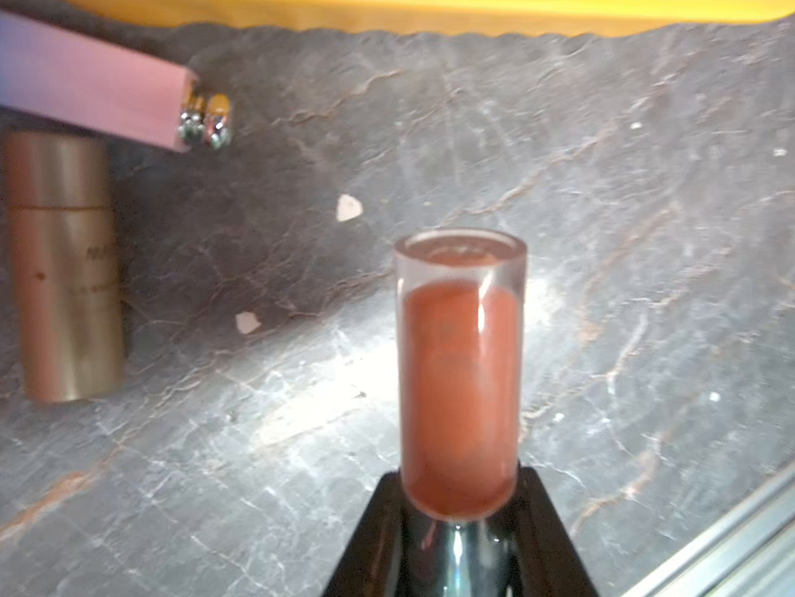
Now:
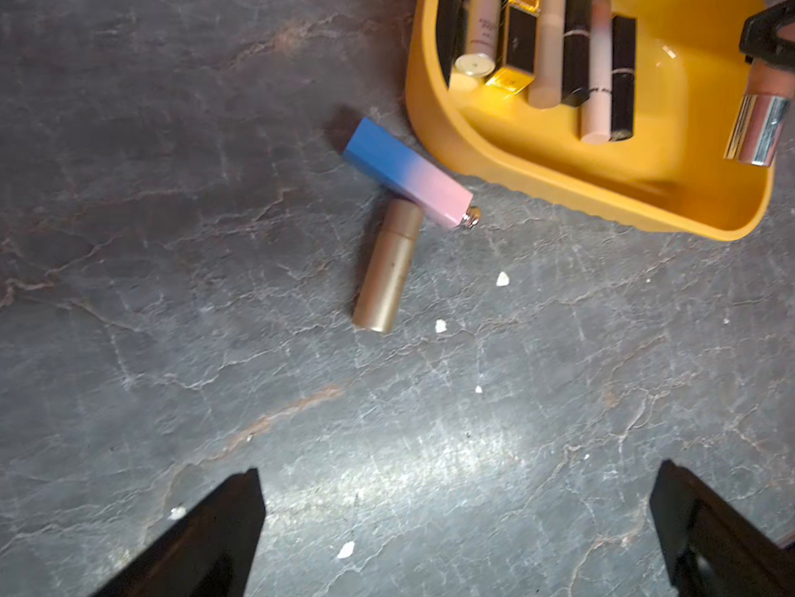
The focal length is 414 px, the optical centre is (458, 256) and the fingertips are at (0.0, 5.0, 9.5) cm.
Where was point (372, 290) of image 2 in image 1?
[31, 331]
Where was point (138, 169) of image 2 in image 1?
out of view
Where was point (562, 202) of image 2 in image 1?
[425, 26]
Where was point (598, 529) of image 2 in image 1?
[589, 492]
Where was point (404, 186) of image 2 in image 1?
out of view
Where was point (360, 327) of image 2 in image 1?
[42, 399]
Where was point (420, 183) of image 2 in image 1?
[33, 80]
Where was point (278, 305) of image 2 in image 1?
out of view
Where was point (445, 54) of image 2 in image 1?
out of view
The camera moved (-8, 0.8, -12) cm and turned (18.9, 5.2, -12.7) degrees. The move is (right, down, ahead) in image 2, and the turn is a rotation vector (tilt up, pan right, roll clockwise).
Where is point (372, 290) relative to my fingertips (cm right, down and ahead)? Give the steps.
Same point in image 1: (31, 331)
Lens distortion: small
Corrected for the turn = (31, 331) rotated by (-18.9, -5.2, 12.7) degrees = (-123, 376)
Disparity in x = -123 - 372 = -495 px
Pixels from centre = -123 - 458 = -581 px
Depth = (focal length · move right - pixels from centre · move ahead) / disparity = (414 · (-8) - (-581) · (-12)) / (-495) = (-3312 - 6972) / (-495) = -10284 / (-495) = 20.8 cm
Right of the camera = (x - centre x) · depth / focal length = (372 - 458) · 20.8 / 414 = -4.3 cm
Down from the camera = (y - centre y) · depth / focal length = (290 - 256) · 20.8 / 414 = 1.7 cm
From the fingertips = (right, down, depth) - fingertips = (-4.3, 1.7, 20.8) - (0.0, 5.0, 9.5) = (-4.3, -3.3, 11.3) cm
Between the fingers? no
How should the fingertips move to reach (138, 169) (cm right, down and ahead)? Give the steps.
Same point in image 1: out of view, so can't triangulate
Depth ≈ 18.2 cm
Right of the camera ≈ -14.1 cm
Down from the camera ≈ -3.6 cm
From the fingertips = (right, down, depth) - fingertips = (-14.1, -3.6, 18.2) - (0.0, 5.0, 9.5) = (-14.1, -8.6, 8.7) cm
Between the fingers? no
